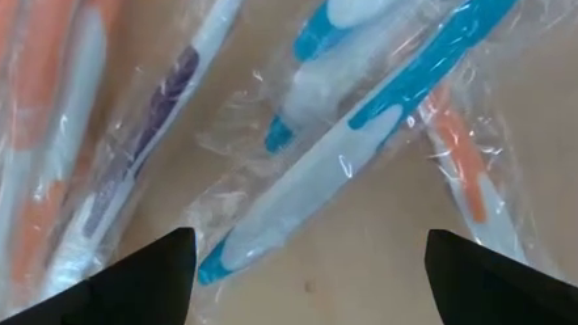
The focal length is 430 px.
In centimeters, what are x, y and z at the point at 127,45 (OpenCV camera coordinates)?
(-4.8, -3.5, 12.4)

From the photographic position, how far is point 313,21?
3.92 inches

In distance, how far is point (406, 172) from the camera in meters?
0.124

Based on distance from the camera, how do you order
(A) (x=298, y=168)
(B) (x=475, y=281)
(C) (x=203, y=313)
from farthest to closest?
(C) (x=203, y=313)
(A) (x=298, y=168)
(B) (x=475, y=281)

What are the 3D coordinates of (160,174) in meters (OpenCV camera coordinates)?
(-0.041, 0.004, 0.133)

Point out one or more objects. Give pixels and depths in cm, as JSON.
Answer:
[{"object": "blue-handled wrapped brush", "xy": [378, 133], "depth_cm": 10.6}]

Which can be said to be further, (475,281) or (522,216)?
(522,216)

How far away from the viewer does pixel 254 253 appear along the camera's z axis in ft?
0.392

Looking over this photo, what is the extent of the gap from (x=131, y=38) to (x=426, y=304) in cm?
12.1

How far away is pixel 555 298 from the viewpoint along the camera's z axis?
0.070 m

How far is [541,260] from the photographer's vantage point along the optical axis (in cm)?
12.6

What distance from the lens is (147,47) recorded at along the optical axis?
0.406 feet

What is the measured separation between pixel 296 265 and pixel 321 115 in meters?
0.053

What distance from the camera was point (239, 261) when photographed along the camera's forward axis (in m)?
0.120

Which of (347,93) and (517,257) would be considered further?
(517,257)

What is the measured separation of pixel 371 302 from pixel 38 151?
0.110 m

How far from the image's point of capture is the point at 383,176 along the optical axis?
125 mm

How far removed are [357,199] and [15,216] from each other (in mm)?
104
